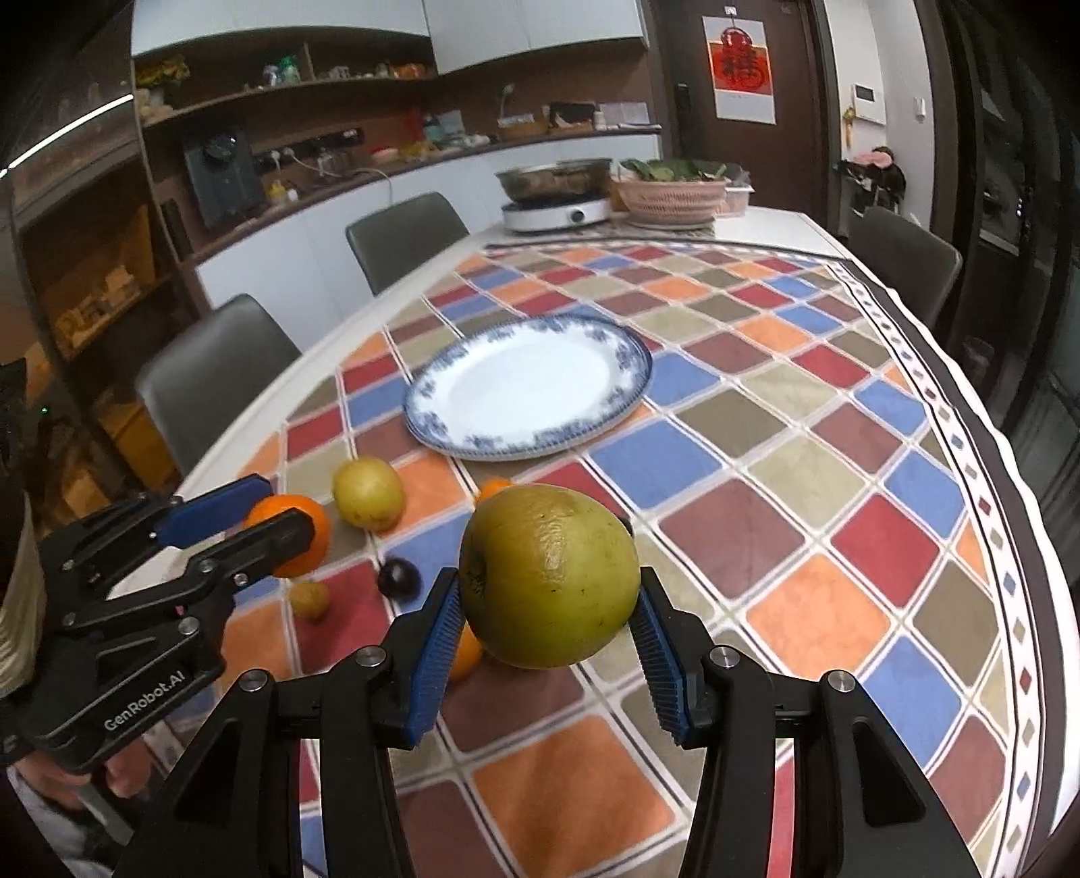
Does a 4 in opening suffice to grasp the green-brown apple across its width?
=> yes
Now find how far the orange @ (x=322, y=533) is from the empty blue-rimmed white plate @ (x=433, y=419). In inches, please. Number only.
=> 7
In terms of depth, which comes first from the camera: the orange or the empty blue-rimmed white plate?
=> orange
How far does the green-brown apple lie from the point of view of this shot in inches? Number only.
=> 4
